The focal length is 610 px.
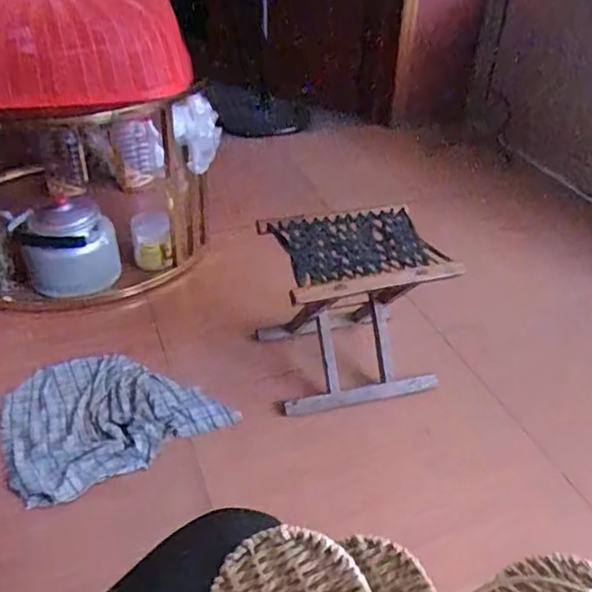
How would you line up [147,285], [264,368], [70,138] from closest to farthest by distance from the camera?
[264,368]
[147,285]
[70,138]

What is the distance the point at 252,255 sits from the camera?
4.692 feet

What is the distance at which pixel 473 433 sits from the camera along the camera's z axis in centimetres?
104.3

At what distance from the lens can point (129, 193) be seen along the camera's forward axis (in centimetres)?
177.9

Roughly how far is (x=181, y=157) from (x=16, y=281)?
0.468 metres

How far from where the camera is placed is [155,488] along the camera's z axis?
1043mm

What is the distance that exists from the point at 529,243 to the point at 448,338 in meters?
0.421

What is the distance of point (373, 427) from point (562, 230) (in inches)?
30.56

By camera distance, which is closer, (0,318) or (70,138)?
(0,318)

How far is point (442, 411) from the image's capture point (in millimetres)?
1099

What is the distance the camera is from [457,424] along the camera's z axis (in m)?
1.068

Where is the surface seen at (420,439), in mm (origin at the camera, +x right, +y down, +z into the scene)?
(218, 253, 1076)

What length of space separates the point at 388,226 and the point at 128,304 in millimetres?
622

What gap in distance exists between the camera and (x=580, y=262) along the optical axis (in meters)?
1.473

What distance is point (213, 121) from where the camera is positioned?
138.2cm

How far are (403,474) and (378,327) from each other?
1.136ft

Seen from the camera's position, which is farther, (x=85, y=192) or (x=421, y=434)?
(x=85, y=192)

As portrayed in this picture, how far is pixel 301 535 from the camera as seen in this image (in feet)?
1.257

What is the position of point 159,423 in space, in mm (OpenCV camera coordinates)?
(-248, 231, 1117)

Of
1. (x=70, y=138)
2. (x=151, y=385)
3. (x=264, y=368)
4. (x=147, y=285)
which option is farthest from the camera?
(x=70, y=138)

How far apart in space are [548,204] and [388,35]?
86.4 cm

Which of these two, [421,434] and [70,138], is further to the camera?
[70,138]

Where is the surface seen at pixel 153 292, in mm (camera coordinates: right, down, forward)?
(-334, -9, 1441)
